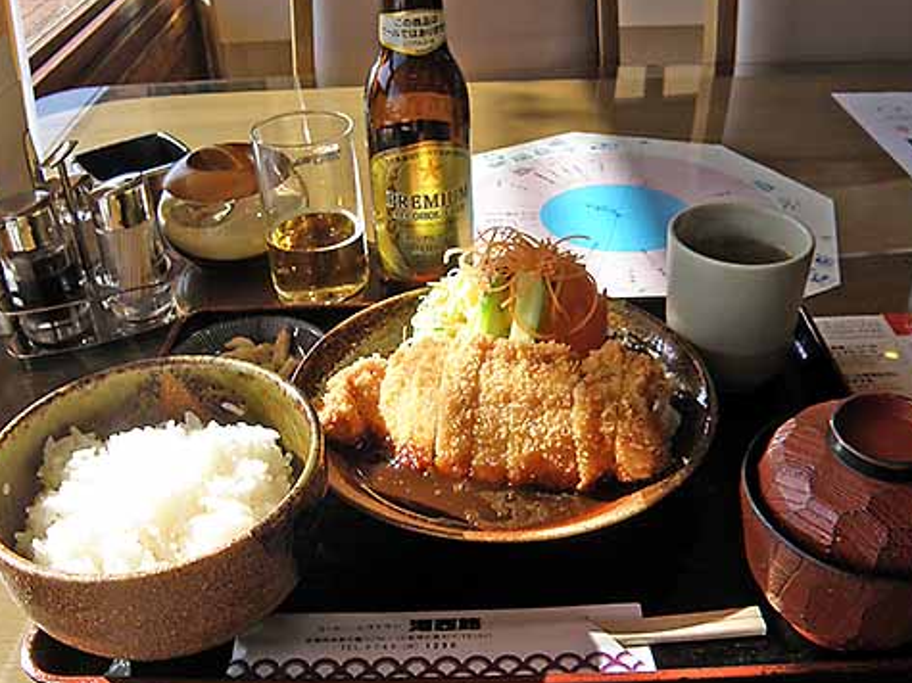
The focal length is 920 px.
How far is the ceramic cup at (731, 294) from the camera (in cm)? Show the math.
Opposite edges: (739, 201), (739, 388)
Real span ≈ 10.1 cm
Apparent span = 388 - 201 = 187 px
Depth = focal length × real span / apparent span = 920 × 10.1 / 187 = 49.7 cm
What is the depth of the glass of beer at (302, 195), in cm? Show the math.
Opposite edges: (301, 109), (323, 305)
Real span ≈ 12.5 cm
Apparent span = √((323 - 301)² + (305 - 109)²) = 197 px
Depth = focal length × real span / apparent span = 920 × 12.5 / 197 = 58.4 cm
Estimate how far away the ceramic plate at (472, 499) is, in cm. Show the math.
Opposite edges: (293, 383), (717, 407)
Real span ≈ 21.0 cm
Apparent span = √((717 - 293)² + (407 - 383)²) = 425 px
Depth = focal length × real span / apparent span = 920 × 21.0 / 425 = 45.5 cm
